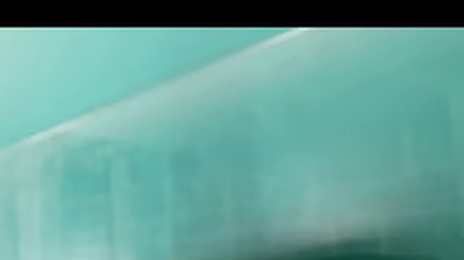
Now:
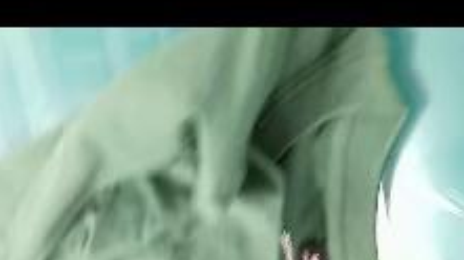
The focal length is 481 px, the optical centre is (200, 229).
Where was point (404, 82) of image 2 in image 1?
out of view
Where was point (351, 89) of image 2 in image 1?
out of view
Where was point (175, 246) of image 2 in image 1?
out of view
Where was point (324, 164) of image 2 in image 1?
out of view
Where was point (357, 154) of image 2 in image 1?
out of view
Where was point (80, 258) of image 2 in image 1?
out of view
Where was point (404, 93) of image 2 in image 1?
out of view
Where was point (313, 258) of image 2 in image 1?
out of view
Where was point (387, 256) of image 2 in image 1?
out of view
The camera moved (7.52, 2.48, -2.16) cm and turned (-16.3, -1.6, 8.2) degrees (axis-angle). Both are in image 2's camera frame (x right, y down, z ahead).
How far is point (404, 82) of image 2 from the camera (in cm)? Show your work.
Same point in image 1: out of view, so can't triangulate
Estimated depth ≈ 20.6 cm
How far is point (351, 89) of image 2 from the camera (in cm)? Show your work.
Same point in image 1: out of view, so can't triangulate
Estimated depth ≈ 21.4 cm
